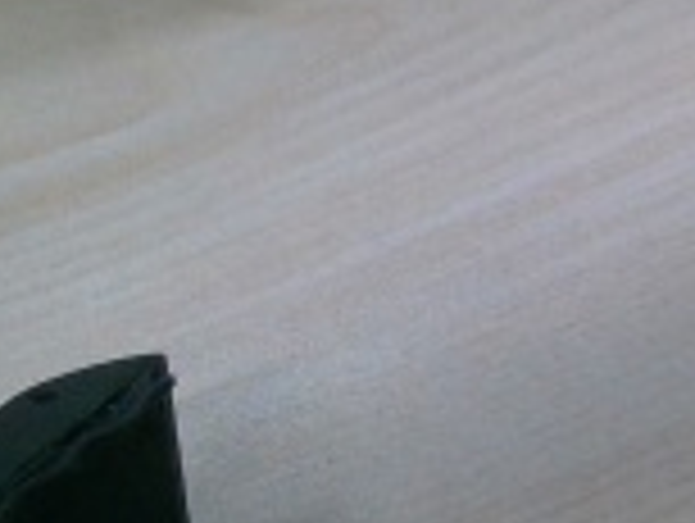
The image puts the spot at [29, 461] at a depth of 3 in.
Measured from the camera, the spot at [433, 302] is 5 in away.
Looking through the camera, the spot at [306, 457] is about 4 in away.
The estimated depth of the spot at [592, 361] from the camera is 4 in.
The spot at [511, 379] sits 4 in from the camera.
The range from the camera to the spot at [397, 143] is 5 in.
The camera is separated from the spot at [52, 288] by 5 in.
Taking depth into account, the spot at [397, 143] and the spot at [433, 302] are 1 in apart.
